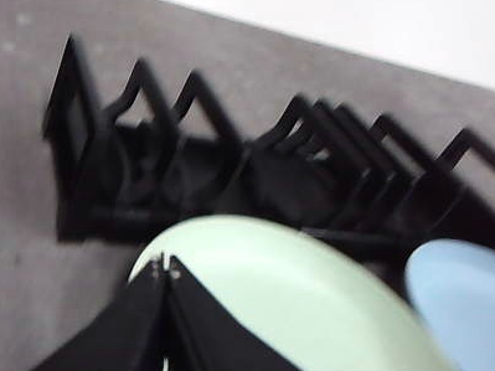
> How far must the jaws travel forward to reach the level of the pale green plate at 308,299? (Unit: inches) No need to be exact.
8
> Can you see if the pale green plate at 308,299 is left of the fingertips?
Nope.
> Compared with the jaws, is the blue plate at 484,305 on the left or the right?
right
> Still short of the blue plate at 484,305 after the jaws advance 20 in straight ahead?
Nope.
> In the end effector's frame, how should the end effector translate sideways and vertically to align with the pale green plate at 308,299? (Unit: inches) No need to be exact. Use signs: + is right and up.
(4, -6)
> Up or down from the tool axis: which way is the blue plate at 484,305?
down
